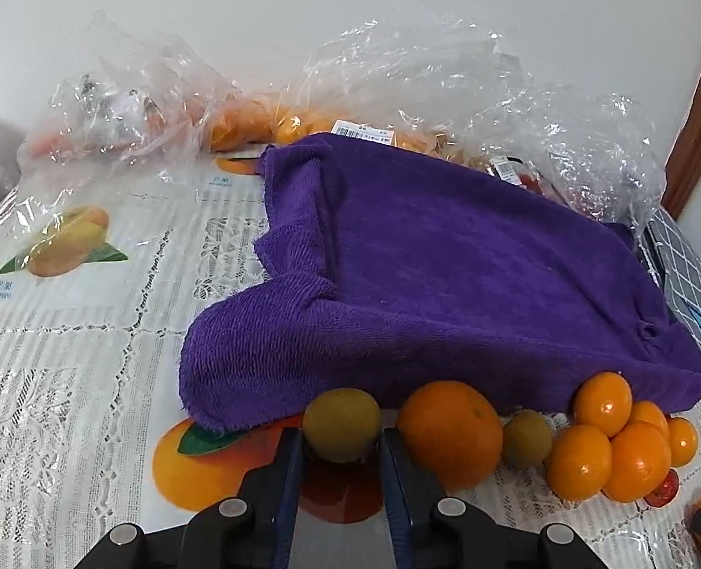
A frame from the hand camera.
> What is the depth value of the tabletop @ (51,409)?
~102 millimetres
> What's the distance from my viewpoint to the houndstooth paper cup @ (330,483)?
houndstooth paper cup not visible
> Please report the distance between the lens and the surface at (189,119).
~246 millimetres
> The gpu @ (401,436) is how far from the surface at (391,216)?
no gpu visible
